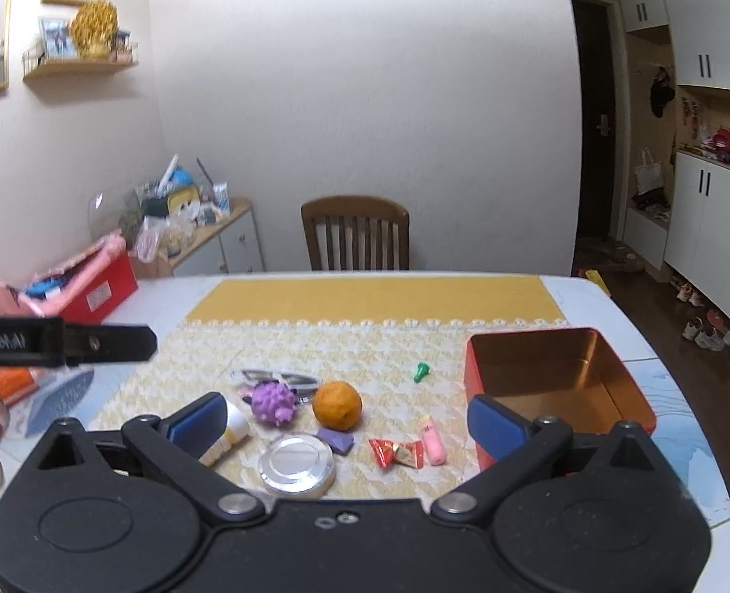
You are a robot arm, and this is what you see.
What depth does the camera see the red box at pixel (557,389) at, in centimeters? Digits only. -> 41.3
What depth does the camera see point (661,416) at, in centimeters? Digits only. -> 34.2
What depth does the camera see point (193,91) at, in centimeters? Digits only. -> 119.8
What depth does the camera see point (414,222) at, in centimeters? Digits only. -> 138.9
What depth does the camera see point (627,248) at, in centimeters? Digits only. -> 249.6
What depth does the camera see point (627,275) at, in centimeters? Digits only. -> 226.5
